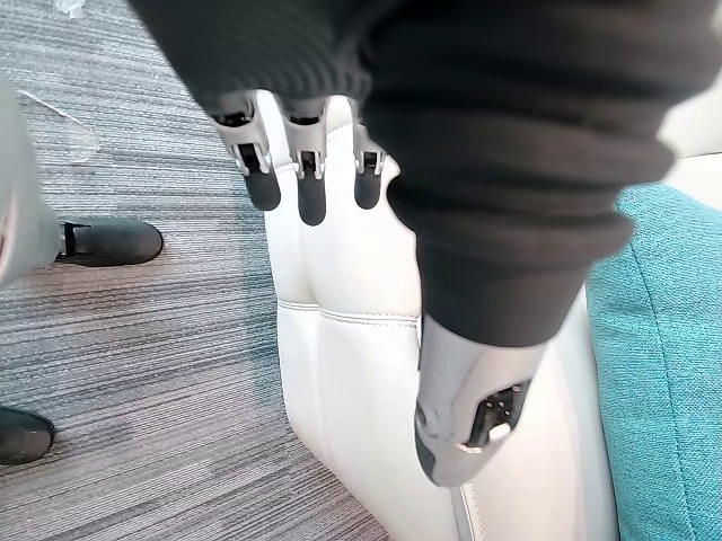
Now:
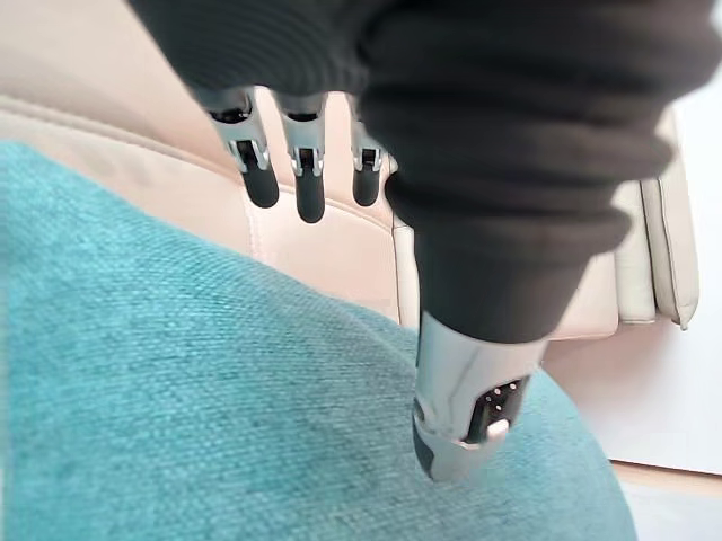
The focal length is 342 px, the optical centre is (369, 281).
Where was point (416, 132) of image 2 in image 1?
on the gripper
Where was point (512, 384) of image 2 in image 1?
on the gripper
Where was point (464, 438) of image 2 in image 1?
on the gripper
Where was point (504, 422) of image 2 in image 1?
on the gripper
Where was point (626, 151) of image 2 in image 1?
on the gripper
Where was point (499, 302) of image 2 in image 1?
on the gripper
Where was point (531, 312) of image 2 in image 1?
on the gripper
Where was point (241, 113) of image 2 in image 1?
on the gripper
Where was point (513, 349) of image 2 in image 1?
on the gripper
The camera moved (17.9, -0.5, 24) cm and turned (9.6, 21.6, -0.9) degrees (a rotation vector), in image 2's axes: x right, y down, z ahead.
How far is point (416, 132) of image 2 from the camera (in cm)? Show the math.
In image 1: it moves with the camera, so can't triangulate
Estimated depth ≈ 5.3 cm
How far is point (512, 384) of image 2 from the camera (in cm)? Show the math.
In image 1: it moves with the camera, so can't triangulate
Estimated depth ≈ 7.2 cm
